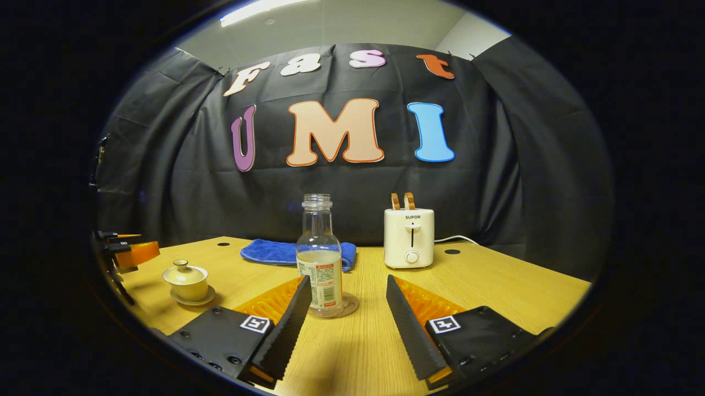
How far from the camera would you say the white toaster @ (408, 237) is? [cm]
37.2 cm.
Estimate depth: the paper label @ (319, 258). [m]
0.189 m.
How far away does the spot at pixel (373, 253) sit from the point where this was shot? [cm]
54.4 cm.
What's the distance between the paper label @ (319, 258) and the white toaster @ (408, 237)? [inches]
9.6 in.
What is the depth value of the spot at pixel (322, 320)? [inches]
7.4 in.
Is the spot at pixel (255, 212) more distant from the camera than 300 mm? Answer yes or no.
Yes.
